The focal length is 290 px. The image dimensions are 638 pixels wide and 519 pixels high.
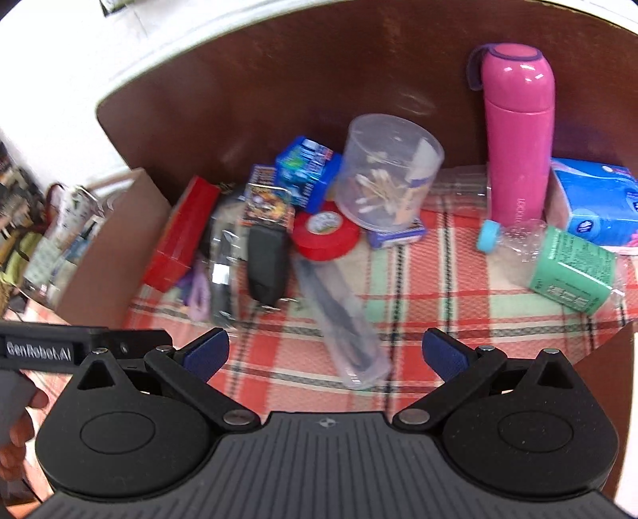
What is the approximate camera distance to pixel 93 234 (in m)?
0.391

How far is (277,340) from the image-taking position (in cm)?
29.6

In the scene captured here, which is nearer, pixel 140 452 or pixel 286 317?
pixel 140 452

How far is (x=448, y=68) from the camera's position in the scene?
0.729 ft

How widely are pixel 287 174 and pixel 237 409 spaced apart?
255mm

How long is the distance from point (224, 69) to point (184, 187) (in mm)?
225

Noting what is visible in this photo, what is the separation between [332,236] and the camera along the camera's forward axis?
0.967 feet

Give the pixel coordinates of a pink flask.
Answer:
(518,135)

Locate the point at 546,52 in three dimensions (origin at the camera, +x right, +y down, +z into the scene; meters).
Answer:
(0.203, -0.191, 0.171)

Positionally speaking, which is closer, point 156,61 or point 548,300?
point 548,300

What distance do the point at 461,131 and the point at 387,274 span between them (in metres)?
0.172

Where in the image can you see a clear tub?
(386, 175)

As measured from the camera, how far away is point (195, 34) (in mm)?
246

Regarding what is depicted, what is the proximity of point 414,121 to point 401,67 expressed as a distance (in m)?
0.062

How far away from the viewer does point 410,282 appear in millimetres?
291

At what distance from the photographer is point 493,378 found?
0.232 ft

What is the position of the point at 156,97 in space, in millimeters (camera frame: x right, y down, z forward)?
(-226, -208, 301)

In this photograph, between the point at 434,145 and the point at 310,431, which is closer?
the point at 310,431

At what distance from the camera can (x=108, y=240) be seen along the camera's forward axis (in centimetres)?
33.8
